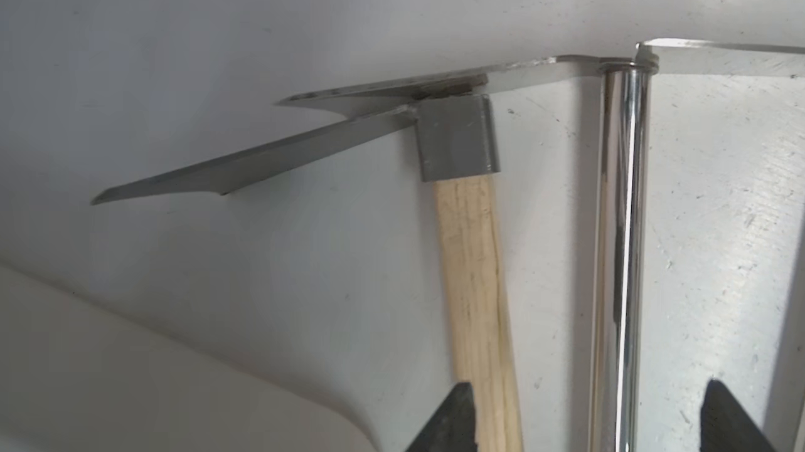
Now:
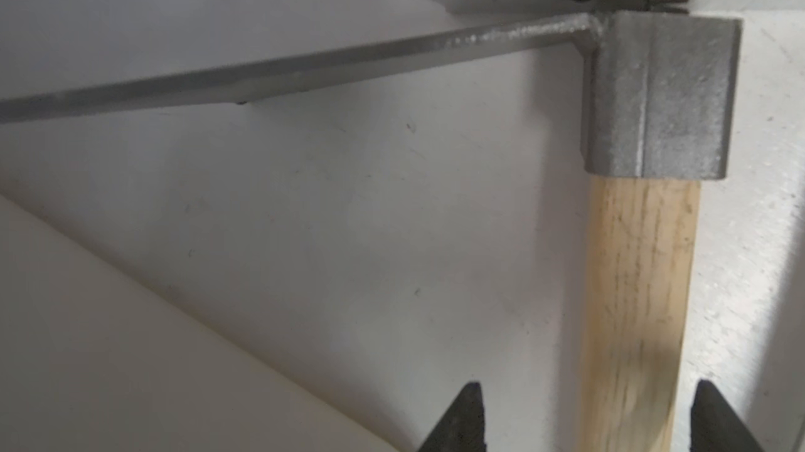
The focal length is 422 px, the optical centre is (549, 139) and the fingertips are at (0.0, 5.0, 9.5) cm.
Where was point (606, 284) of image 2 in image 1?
[445, 244]
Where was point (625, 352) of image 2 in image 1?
[462, 283]
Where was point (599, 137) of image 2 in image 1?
[424, 162]
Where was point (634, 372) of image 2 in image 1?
[470, 294]
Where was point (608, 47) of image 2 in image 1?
[420, 118]
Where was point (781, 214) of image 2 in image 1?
[561, 197]
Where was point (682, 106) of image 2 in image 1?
[466, 139]
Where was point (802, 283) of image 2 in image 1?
[583, 236]
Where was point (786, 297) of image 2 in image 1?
[575, 248]
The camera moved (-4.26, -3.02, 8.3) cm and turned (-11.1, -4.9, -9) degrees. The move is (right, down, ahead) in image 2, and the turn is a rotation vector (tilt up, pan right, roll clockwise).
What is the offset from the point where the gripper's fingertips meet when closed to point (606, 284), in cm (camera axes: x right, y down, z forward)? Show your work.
Match in image 1: (445, 244)
Lens distortion: small
Without the rotation = (445, 244) rotated by (11.1, 4.9, 9) degrees = (476, 145)
Parallax in y = 145 - 284 = -139 px
Pixels from centre = 145 - 139 = 6 px
Depth = (focal length · move down - pixels from centre · move ahead) / parallax = (422 · (-3.02) - 6 · 8.3) / (-139) = (-1274.44 - 49.8) / (-139) = -1324.24 / (-139) = 9.5 cm
Right of the camera ≈ 1.3 cm
Down from the camera ≈ 3.1 cm
From the fingertips = (right, down, depth) - fingertips = (1.3, 3.1, 9.5) - (0.0, 5.0, 9.5) = (1.3, -1.9, 0.0) cm
Would closing now pinch that exact spot? maybe
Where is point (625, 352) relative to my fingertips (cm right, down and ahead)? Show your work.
Match in image 1: (462, 283)
Lens distortion: small
Without the rotation = (462, 283) rotated by (11.1, 4.9, 9) degrees = (488, 184)
Parallax in y = 184 - 352 = -168 px
Pixels from centre = 184 - 139 = 45 px
Depth = (focal length · move down - pixels from centre · move ahead) / parallax = (422 · (-3.02) - 45 · 8.3) / (-168) = (-1274.44 - 373.5) / (-168) = -1647.94 / (-168) = 9.8 cm
Right of the camera ≈ 1.7 cm
Down from the camera ≈ 4.6 cm
From the fingertips = (right, down, depth) - fingertips = (1.7, 4.6, 9.8) - (0.0, 5.0, 9.5) = (1.7, -0.4, 0.3) cm
Would closing now pinch that exact spot? yes
